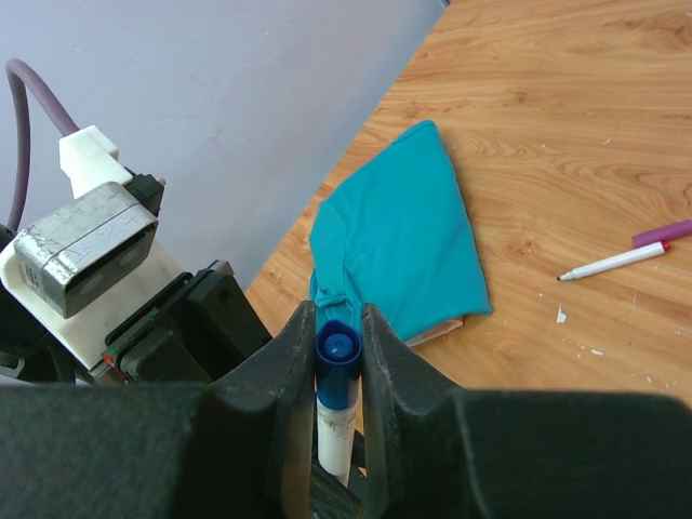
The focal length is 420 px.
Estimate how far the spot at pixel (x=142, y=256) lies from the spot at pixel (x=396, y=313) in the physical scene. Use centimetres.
It's about 30.4 cm.

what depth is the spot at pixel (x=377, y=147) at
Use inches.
Around 27.0 in.

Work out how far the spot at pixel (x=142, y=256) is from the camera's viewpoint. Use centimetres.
Maybe 17.8 cm.

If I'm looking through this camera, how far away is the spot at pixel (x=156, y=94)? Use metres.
0.620 m.

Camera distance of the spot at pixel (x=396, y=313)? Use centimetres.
44.1 cm from the camera.

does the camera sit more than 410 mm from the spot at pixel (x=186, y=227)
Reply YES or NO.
YES

